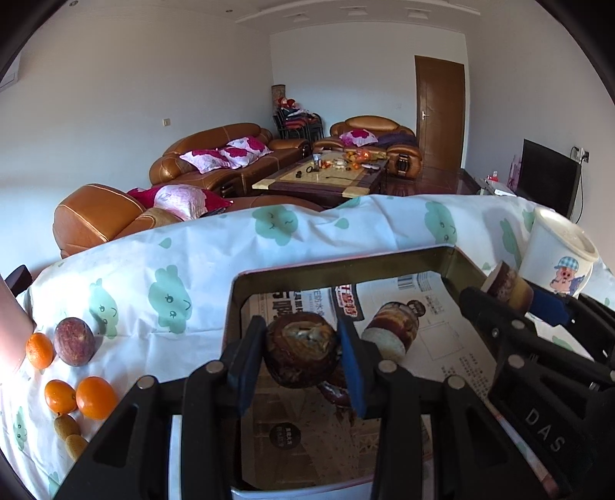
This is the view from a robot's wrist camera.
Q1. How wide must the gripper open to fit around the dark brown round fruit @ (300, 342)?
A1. about 3.3 centimeters

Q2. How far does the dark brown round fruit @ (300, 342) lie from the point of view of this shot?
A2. about 9.8 centimeters

